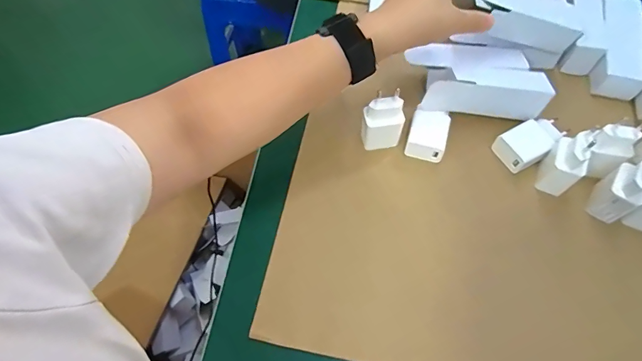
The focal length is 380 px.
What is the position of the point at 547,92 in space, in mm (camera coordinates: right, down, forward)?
(233, -91, 391)

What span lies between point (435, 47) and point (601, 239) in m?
0.26

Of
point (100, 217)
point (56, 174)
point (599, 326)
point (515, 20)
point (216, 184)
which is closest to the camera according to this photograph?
point (56, 174)

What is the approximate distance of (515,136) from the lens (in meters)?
0.39

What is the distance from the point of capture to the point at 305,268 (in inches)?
15.33

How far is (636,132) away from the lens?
0.35m

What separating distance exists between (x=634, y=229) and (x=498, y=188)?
127mm

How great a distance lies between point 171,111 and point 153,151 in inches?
1.34

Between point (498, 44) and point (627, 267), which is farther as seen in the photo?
point (498, 44)

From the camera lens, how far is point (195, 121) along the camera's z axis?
11.96 inches

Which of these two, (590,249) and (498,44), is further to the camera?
(498,44)

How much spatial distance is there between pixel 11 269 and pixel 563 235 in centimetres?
44.3

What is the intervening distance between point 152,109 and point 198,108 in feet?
0.11

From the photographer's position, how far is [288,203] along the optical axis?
39.0cm

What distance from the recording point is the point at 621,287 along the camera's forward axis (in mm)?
361

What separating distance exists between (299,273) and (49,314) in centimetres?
23.0

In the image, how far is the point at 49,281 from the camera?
0.631 feet

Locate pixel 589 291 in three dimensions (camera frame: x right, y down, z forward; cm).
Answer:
(25.9, 10.7, 36.8)

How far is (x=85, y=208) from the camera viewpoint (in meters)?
0.21

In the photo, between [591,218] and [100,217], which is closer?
[100,217]

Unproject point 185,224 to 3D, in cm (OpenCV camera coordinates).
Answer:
(-27.6, 8.9, 77.9)

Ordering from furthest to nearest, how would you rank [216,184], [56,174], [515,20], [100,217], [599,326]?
[216,184] → [515,20] → [599,326] → [100,217] → [56,174]

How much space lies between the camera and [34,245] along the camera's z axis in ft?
0.61
